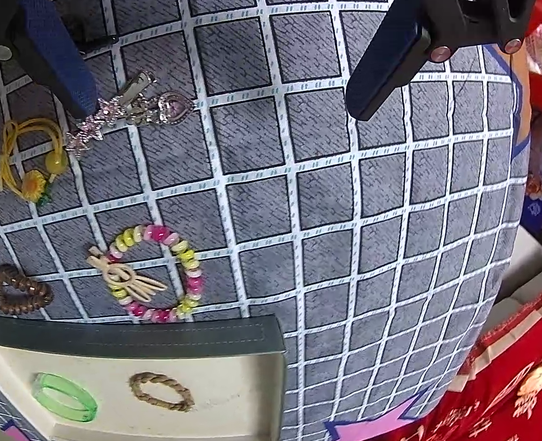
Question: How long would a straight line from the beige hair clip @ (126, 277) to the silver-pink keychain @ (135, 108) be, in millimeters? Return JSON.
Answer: {"answer_mm": 101}

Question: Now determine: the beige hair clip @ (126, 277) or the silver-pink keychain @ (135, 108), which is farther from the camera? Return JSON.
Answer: {"answer": "beige hair clip"}

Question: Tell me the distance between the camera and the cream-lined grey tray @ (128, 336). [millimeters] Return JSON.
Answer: {"answer_mm": 180}

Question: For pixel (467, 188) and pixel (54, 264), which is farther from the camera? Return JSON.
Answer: {"answer": "pixel (467, 188)"}

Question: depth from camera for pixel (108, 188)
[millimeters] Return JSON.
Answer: {"answer_mm": 149}

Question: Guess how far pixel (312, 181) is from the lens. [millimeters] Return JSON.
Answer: {"answer_mm": 168}

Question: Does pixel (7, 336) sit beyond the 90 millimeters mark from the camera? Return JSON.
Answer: {"answer": true}

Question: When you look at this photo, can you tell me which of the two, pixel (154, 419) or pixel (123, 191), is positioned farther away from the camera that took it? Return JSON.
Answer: {"answer": "pixel (154, 419)"}

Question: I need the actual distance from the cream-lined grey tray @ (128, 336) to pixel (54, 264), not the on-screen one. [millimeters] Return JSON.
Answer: {"answer_mm": 72}

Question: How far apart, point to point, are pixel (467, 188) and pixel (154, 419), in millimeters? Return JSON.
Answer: {"answer_mm": 362}

